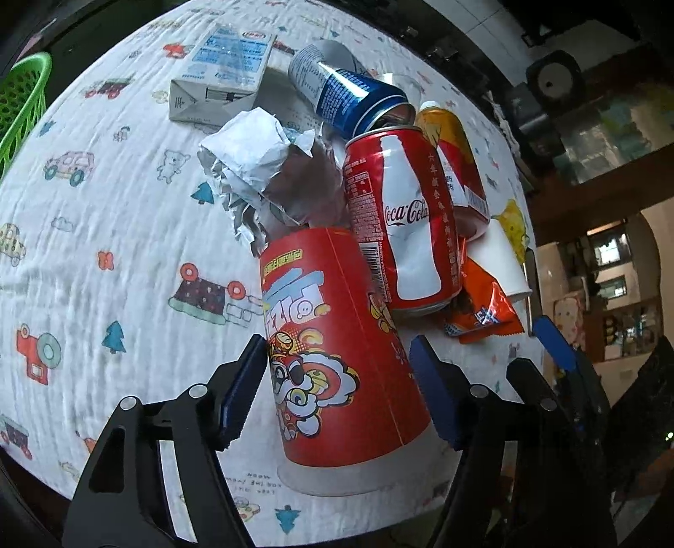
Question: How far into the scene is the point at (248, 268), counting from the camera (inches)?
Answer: 6.0 inches.

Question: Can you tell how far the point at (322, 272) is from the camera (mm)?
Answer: 111 millimeters.

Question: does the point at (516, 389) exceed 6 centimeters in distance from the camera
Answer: Yes.

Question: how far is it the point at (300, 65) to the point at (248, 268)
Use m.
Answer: 0.171 meters.

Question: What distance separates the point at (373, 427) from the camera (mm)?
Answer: 84 millimeters.

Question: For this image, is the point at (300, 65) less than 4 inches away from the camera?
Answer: No.

